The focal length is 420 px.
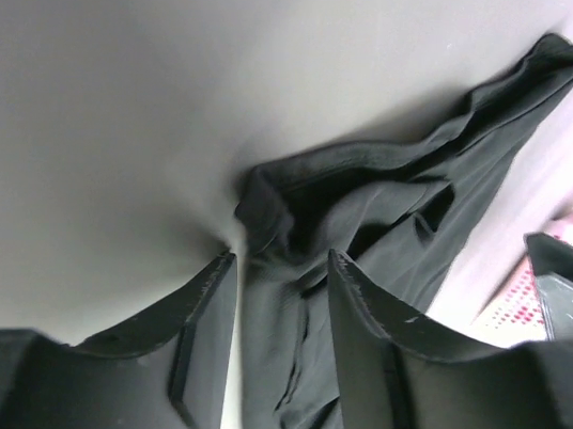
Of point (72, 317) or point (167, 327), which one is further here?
point (72, 317)

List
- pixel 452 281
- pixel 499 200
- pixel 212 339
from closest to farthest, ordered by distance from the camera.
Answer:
pixel 212 339, pixel 499 200, pixel 452 281

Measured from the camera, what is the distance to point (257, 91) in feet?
0.38

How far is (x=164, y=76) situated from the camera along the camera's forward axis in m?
0.09

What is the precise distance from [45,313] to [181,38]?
80 millimetres

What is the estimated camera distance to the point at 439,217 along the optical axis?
8.94 inches

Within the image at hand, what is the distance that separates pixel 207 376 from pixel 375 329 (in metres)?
0.04

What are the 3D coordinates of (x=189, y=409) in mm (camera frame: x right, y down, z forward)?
(-18, 36, 76)

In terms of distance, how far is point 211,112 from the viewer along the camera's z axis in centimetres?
10.9

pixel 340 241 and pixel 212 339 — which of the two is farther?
pixel 340 241

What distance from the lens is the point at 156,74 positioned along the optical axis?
92mm

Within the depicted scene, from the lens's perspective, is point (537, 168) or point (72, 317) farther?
point (537, 168)

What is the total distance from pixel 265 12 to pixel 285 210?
0.201ft

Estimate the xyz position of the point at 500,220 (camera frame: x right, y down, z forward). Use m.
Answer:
(0.215, 0.006, 0.421)

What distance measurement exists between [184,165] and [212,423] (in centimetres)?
6.6

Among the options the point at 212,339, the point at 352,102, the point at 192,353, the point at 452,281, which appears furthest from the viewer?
the point at 452,281

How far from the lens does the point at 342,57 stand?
129mm

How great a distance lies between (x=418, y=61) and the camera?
159 mm

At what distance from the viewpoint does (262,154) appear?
0.13 metres

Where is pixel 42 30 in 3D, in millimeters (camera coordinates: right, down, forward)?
(-44, -34, 74)

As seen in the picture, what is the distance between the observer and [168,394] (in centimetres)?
6.4

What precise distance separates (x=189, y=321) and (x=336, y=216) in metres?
0.08

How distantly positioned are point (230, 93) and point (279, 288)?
0.09 metres
